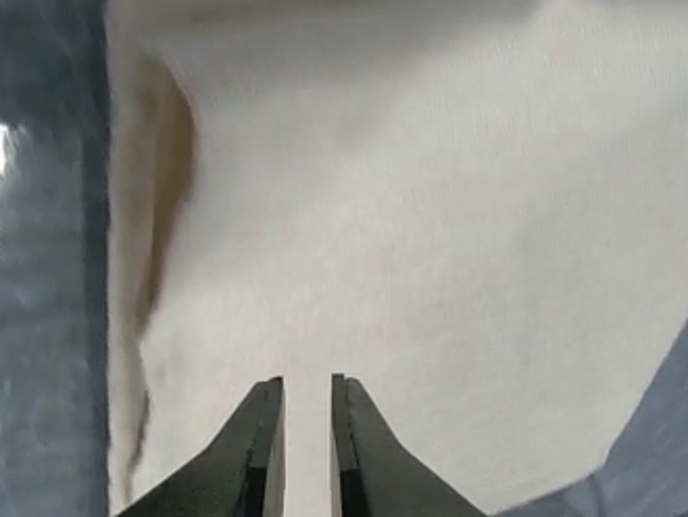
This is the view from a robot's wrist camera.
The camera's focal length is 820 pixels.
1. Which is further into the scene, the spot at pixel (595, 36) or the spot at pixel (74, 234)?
the spot at pixel (595, 36)
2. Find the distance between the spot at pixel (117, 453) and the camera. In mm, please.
220 millimeters
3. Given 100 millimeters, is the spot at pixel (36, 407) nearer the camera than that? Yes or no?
no
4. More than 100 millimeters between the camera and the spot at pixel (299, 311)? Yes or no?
yes
